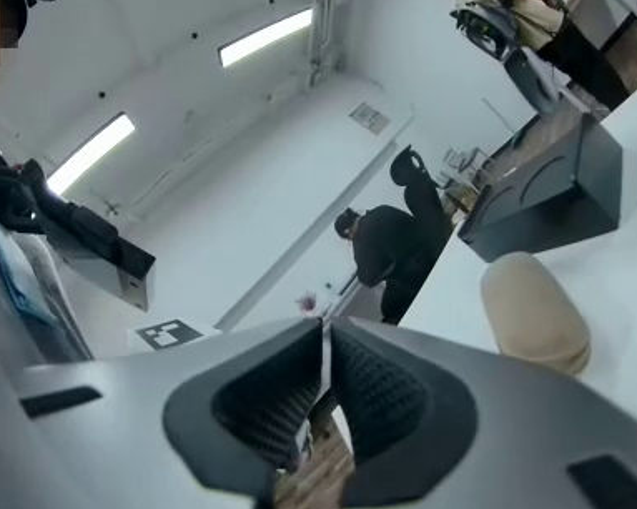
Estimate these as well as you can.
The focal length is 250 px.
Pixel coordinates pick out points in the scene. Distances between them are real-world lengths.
how far pixel 276,193 from pixel 215,203
Answer:
Approximately 0.7 metres
how far pixel 241,242 from pixel 261,70
Answer:
Approximately 2.1 metres
how far pixel 103,117 from pixel 205,273
Answer:
Approximately 1.8 metres
So is pixel 424,303 further from the camera than 0.85 metres, would you say?
Answer:
No
farther from camera: pixel 205,273 or pixel 103,117?
Answer:
Pixel 205,273
What distance is pixel 276,193 from the camera at?
Answer:
Approximately 2.8 metres
